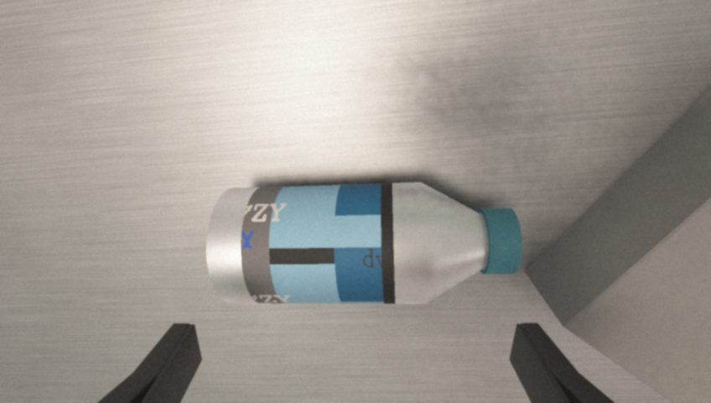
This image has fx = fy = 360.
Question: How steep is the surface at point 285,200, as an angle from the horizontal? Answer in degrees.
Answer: 67

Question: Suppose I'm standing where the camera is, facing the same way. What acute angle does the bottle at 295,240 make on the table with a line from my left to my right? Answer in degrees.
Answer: 3

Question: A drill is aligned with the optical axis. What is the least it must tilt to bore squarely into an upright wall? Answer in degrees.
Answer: 71

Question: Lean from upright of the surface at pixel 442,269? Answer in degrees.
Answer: 60

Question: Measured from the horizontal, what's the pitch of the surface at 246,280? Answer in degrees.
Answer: 9

